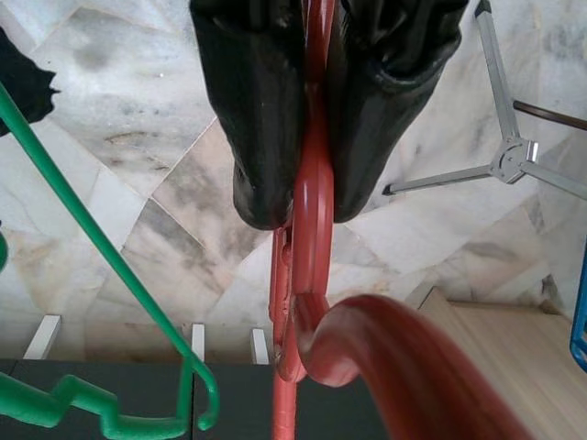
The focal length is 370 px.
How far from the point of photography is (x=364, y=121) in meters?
0.06

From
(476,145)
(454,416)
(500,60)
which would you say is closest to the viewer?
(454,416)

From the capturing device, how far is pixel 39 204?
84.1 cm

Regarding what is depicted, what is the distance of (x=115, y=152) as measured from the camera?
0.80 meters

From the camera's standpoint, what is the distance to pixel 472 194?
1.04 m

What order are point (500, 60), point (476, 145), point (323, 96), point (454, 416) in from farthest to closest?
1. point (476, 145)
2. point (500, 60)
3. point (323, 96)
4. point (454, 416)

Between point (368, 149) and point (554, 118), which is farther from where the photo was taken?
point (554, 118)

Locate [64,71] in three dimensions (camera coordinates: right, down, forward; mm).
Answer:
(-441, -299, 693)

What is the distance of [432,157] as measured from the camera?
3.111 feet

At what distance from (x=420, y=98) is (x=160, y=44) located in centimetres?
77.2

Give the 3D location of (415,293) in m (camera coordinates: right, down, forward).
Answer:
(0.413, 0.230, 1.235)

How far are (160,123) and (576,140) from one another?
111.3 cm

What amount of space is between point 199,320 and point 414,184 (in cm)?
74.6

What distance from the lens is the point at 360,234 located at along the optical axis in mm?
1047

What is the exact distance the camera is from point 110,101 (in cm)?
73.8

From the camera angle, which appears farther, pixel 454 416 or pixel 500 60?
pixel 500 60

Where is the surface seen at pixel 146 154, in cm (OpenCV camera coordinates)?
(-33.0, -16.1, 81.3)

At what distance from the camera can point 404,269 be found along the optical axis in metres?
1.16

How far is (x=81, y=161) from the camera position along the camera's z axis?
2.606 ft

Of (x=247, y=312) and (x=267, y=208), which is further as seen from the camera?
(x=247, y=312)

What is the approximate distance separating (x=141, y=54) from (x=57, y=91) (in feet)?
0.60

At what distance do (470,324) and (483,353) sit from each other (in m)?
0.11
